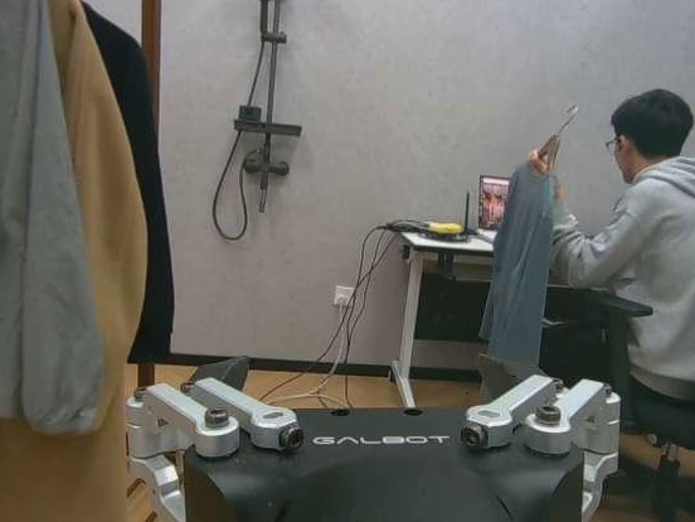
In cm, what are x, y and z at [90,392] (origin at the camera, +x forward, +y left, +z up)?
(70.7, 37.0, -18.9)

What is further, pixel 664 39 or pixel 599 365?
pixel 664 39

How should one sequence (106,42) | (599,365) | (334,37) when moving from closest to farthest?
(106,42) < (599,365) < (334,37)

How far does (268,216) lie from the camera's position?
2.21 metres

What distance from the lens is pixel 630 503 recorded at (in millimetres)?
1635

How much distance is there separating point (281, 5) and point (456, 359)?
1.78 m

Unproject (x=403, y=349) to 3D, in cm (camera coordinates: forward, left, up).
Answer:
(216.5, -24.2, -38.5)

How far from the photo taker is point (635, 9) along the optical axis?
2159 millimetres

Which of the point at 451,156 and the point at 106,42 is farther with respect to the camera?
the point at 451,156

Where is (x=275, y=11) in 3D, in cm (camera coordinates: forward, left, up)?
(199.4, 29.6, 101.6)

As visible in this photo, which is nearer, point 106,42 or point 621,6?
point 106,42

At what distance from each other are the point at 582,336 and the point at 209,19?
185.1 centimetres

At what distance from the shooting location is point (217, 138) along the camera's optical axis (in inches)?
83.38

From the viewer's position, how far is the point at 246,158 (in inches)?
82.74

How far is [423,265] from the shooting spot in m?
2.06

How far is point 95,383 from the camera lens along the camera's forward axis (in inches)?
28.00

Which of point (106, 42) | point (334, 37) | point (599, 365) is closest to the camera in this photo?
point (106, 42)

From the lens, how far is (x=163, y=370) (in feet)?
7.30

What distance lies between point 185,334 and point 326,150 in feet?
3.48

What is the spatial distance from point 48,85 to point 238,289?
1682mm

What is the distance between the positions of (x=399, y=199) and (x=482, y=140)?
17.94 inches

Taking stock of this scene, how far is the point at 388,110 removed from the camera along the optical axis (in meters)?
2.16

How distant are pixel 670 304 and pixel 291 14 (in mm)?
1737
